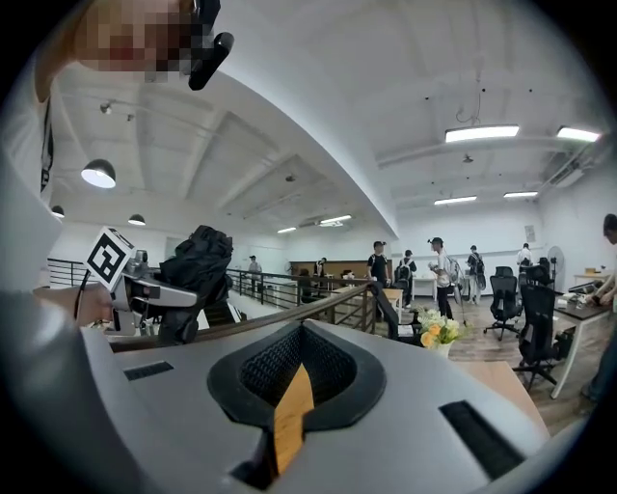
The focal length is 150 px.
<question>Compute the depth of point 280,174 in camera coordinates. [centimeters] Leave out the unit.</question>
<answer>351.7</answer>
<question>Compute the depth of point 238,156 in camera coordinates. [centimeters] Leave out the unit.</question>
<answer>298.4</answer>
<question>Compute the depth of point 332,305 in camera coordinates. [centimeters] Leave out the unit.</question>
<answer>104.7</answer>
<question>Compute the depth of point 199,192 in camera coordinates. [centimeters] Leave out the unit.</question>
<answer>440.7</answer>
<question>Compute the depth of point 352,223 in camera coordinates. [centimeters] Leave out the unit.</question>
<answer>607.3</answer>
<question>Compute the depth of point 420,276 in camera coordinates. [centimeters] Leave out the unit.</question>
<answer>444.9</answer>
